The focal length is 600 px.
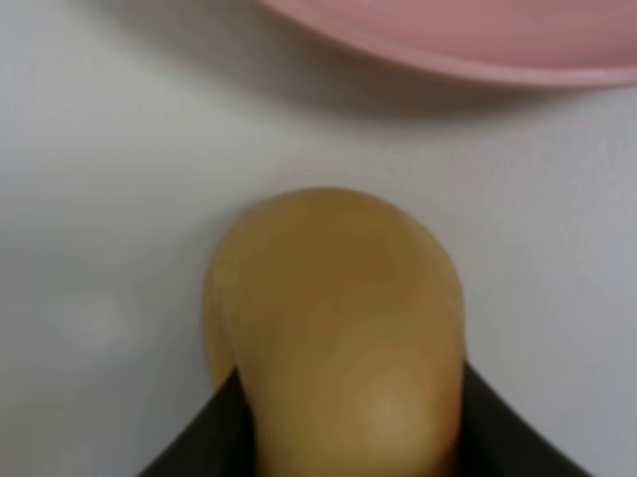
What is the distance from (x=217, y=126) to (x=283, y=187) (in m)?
0.018

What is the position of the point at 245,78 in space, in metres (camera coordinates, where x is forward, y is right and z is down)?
(0.120, -0.014, -0.031)

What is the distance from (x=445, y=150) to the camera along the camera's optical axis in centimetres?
12.6

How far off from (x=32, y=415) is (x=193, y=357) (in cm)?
3.8

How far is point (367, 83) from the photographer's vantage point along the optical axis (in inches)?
4.82

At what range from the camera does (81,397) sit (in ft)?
0.438

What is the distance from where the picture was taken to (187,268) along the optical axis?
12.8 centimetres

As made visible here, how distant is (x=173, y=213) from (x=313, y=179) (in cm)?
3.0

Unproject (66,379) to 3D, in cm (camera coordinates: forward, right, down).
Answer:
(13.2, -5.4, 3.1)

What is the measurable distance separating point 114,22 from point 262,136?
0.115 ft

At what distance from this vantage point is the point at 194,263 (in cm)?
12.8

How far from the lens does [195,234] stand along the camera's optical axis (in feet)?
0.415

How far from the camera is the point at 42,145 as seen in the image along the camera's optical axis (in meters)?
0.121

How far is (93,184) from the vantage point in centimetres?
12.3

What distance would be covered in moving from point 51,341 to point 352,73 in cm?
8.5

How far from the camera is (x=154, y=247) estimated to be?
0.416ft

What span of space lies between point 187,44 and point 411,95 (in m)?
0.046

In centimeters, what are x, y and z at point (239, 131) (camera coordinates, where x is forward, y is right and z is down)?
(12.3, -1.6, -2.1)
